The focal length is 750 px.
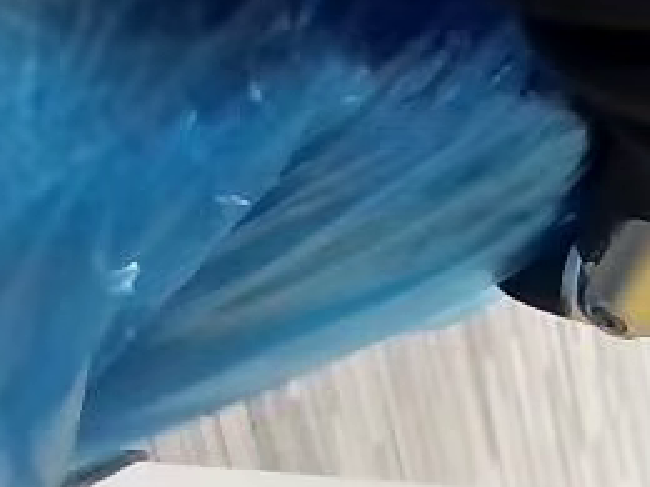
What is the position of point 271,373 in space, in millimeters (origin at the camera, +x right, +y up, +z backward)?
(-6, -16, -94)

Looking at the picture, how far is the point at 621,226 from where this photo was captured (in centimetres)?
8.5

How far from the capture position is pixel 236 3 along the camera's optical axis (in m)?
0.081

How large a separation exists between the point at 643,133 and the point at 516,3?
0.74 inches

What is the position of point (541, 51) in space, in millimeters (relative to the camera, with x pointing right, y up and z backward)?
(21, 19, -73)

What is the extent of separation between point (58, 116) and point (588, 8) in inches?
2.12

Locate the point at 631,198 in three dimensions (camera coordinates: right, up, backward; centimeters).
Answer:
(3.4, 0.5, -8.2)

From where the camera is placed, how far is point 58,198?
0.083m

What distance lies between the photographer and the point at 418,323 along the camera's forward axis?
0.093 metres

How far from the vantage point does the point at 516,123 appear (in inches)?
3.27

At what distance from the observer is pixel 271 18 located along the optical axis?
81mm

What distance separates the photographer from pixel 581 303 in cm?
9.4

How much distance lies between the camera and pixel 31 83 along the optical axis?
82mm

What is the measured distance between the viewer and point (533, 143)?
0.084 meters
